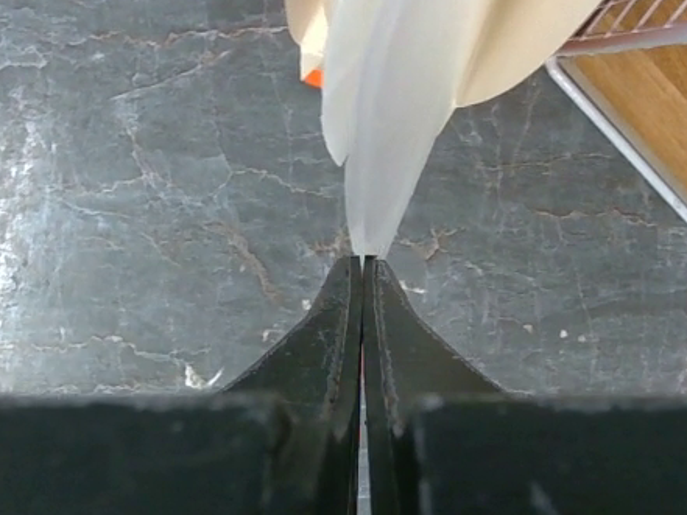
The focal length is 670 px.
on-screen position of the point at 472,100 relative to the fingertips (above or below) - above
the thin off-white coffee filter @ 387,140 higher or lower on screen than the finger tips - higher
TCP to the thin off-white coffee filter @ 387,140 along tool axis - 1.4 centimetres
